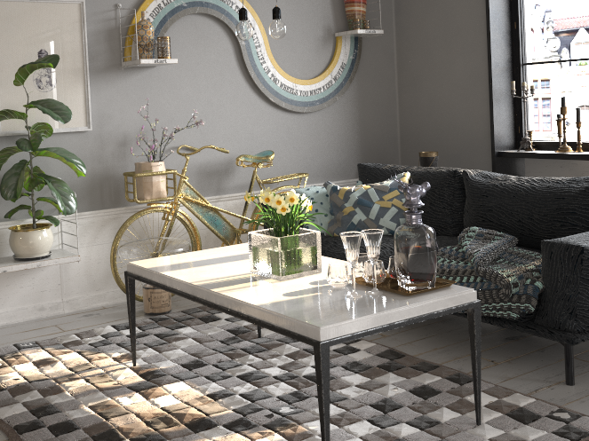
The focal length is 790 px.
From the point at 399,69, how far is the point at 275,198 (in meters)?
3.44

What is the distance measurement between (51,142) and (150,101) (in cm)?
70

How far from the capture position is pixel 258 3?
212 inches

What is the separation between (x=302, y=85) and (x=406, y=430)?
3.23 meters

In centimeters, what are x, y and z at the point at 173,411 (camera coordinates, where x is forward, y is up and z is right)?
(316, -74, -47)

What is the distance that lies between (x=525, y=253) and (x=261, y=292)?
139 cm

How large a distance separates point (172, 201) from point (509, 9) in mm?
2717

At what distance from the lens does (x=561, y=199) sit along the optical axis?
386cm

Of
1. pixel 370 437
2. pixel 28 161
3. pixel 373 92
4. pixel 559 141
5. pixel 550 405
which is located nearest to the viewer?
pixel 370 437

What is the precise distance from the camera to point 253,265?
3.25 meters

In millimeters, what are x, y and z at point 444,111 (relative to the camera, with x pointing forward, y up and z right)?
(5873, 817, 1122)

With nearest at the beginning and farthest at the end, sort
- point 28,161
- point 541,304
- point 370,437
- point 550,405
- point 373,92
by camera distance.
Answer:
point 370,437 → point 550,405 → point 541,304 → point 28,161 → point 373,92

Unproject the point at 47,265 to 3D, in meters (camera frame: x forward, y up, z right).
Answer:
(4.39, -0.25, -1.38)

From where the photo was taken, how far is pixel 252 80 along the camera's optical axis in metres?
5.40

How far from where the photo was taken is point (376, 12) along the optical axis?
605cm

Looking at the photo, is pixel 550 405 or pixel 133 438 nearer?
pixel 133 438

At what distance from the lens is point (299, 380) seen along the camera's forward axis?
3.46 m

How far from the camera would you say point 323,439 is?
253 centimetres

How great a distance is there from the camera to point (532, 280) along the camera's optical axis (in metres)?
3.41

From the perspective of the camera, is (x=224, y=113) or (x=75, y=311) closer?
(x=75, y=311)

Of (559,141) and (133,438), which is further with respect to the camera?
(559,141)

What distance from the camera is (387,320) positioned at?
2.65m

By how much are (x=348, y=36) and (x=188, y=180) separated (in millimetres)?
1710
